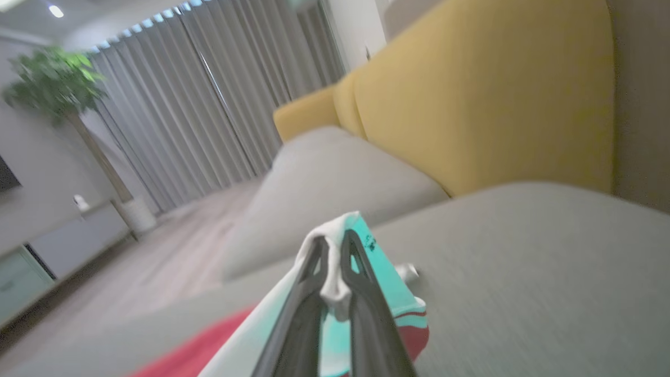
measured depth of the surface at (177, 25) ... 3.2m
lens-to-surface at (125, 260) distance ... 2.2m
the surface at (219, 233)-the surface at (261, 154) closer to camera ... the surface at (219, 233)
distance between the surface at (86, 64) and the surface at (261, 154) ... 1.9m
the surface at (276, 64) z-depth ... 3.4m
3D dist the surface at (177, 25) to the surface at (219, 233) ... 2.6m
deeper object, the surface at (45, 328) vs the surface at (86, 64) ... the surface at (86, 64)
